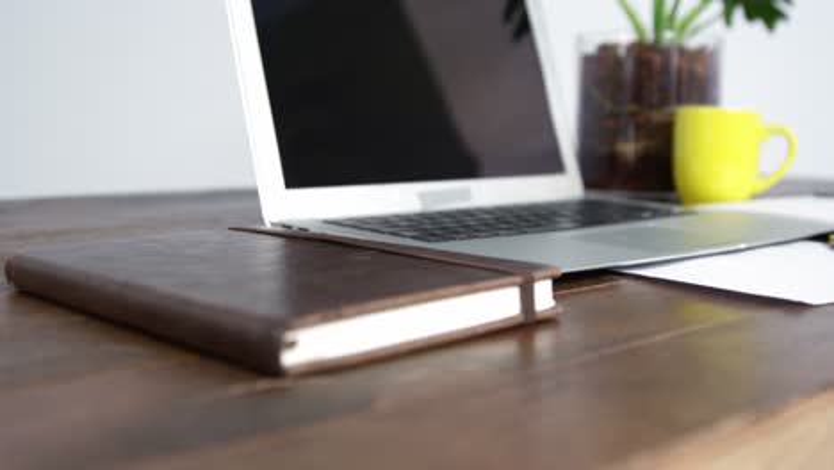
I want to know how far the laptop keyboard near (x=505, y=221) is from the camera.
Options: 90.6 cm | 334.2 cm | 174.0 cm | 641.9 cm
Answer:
90.6 cm
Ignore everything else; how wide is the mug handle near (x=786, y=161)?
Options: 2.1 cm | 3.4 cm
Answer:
3.4 cm
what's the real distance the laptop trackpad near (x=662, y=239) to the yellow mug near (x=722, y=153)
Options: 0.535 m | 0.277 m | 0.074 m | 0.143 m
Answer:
0.277 m
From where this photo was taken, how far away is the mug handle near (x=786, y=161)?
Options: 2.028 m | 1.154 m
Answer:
1.154 m
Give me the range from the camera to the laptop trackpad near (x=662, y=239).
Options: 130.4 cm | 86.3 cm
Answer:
86.3 cm
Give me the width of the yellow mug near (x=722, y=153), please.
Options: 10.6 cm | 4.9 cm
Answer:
10.6 cm
